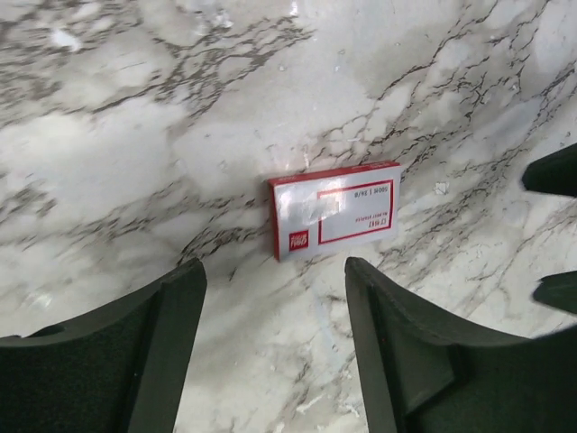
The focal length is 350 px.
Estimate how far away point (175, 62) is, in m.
0.133
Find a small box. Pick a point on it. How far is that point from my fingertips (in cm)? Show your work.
Where the fingertips would meet: at (274, 265), depth ≈ 14.9 cm
Small box: at (325, 211), depth ≈ 16.6 cm
Forward = object depth - fingertip depth = 16.6 - 14.9 = 1.7 cm
Right of the fingertips ≈ 2.3 cm
Down from the fingertips ≈ -2.3 cm
Total distance = sqrt(forward^2 + right^2 + down^2) = sqrt(1.7^2 + 2.3^2 + (-2.3)^2) = 3.7 cm
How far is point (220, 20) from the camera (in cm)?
13.4
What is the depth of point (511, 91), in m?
0.205
